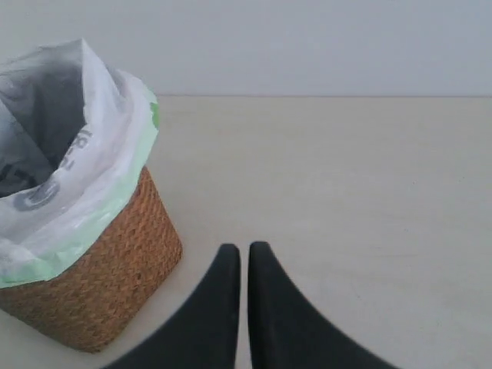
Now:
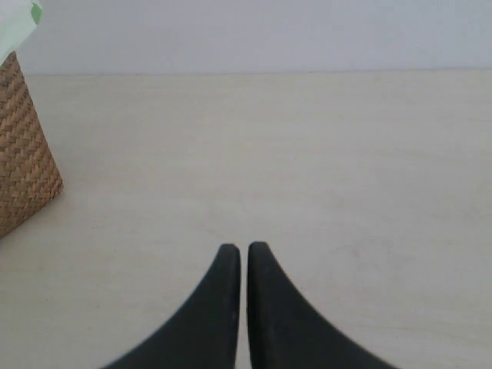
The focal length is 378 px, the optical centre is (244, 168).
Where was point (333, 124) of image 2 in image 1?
[449, 179]
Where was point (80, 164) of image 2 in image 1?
[193, 221]
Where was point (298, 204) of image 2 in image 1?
[417, 295]
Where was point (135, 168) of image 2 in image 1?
[245, 230]
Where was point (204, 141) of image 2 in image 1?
[308, 196]
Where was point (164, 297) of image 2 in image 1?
out of view
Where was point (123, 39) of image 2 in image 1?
[216, 67]
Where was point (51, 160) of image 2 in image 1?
[172, 231]
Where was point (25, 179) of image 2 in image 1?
[157, 262]
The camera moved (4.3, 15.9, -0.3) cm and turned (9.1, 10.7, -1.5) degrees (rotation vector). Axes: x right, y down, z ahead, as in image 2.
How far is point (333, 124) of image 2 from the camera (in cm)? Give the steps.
Match in image 1: (449, 179)
Lens distortion: small
Without the rotation = (449, 179) rotated by (-9.1, -10.7, 1.5) degrees = (367, 241)
Disparity in y = 241 - 124 = 117 px
Pixels from centre = 241 - 168 = 73 px
Depth = (focal length × move down - pixels from centre × move ahead) / disparity = (378 × 15.9 - 73 × (-0.3)) / 117 = (6010.2 - (-21.9)) / 117 = 6032.1 / 117 = 51.6 cm
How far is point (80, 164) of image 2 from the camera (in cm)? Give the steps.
Match in image 1: (193, 221)
Lens distortion: small
Without the rotation = (193, 221) rotated by (-9.1, -10.7, 1.5) degrees = (113, 286)
Disparity in y = 286 - 164 = 122 px
Pixels from centre = 286 - 168 = 118 px
Depth = (focal length × move down - pixels from centre × move ahead) / disparity = (378 × 15.9 - 118 × (-0.3)) / 122 = (6010.2 - (-35.4)) / 122 = 6045.6 / 122 = 49.6 cm
